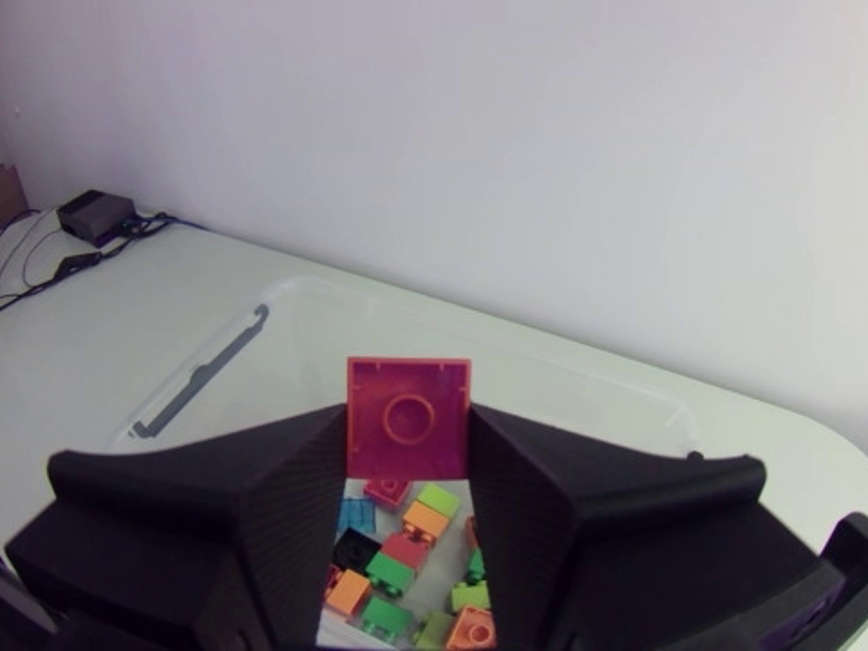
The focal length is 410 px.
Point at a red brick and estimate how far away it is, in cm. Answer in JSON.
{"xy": [407, 422], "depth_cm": 10.1}
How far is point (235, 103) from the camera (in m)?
0.51
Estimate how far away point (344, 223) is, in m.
0.56
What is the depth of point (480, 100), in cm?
39.3
